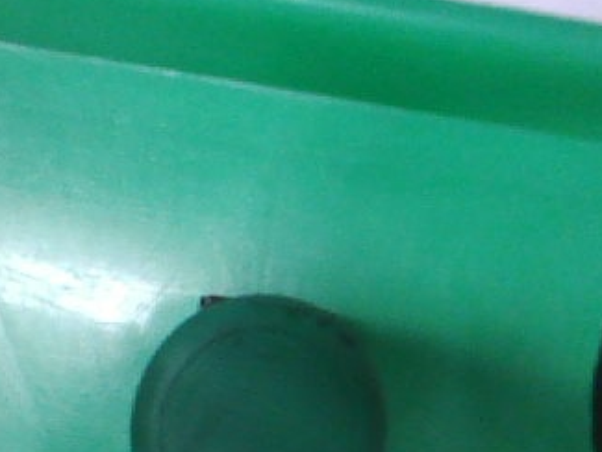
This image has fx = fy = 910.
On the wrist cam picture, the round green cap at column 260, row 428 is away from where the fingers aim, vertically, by 20 mm down.
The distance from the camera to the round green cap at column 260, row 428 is 141 mm.
